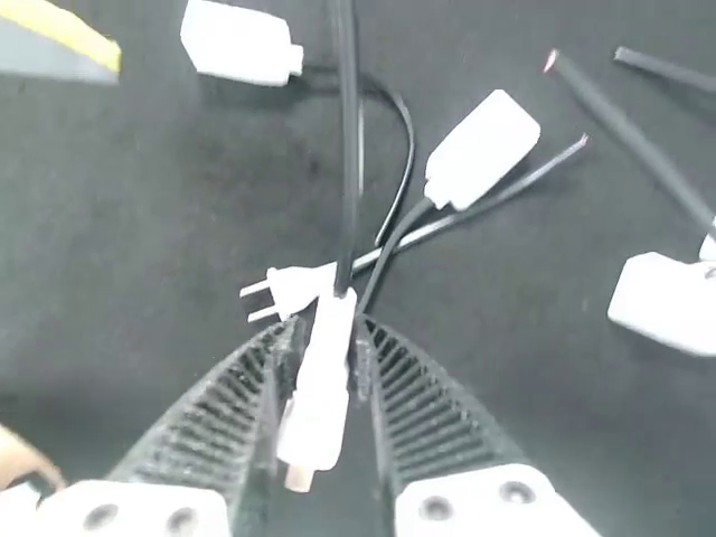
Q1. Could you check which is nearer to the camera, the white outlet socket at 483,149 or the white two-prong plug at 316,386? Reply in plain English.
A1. From the camera's viewpoint, the closer of the white outlet socket at 483,149 and the white two-prong plug at 316,386 is the white two-prong plug.

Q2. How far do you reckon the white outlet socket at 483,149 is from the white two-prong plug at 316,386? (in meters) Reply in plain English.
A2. The white outlet socket at 483,149 and the white two-prong plug at 316,386 are 0.161 m apart.

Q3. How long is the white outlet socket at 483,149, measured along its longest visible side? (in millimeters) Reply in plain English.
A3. Physically, the white outlet socket at 483,149 is about 61 mm in length.

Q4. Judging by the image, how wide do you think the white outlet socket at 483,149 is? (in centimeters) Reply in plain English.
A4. For the white outlet socket at 483,149, the width is 3.3 cm.

